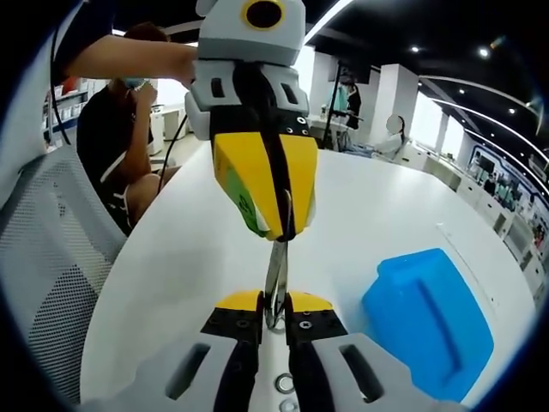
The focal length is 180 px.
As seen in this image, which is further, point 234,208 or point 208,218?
point 234,208

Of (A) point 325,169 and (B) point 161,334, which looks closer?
(B) point 161,334

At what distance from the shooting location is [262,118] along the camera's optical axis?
0.10 metres

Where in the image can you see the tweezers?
(276, 267)

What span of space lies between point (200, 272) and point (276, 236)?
0.448ft

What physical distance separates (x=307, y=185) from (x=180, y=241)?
0.18m

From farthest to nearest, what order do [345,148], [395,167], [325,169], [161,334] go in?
[345,148] → [395,167] → [325,169] → [161,334]

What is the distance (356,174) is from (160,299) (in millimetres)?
502

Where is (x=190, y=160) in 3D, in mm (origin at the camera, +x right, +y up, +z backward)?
(-215, 125, -416)

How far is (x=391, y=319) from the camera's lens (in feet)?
0.35

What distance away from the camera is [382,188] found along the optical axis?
1.340 ft

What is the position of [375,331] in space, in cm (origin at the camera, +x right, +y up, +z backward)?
(9.4, -11.5, -12.3)

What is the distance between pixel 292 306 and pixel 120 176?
611 mm

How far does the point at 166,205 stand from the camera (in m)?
0.25

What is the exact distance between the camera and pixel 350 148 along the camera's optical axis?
79.40 inches

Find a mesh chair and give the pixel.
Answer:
(51, 284)

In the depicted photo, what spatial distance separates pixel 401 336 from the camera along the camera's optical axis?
0.294 ft

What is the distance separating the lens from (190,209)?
25.0cm

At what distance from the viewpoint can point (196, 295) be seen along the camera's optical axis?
144 mm
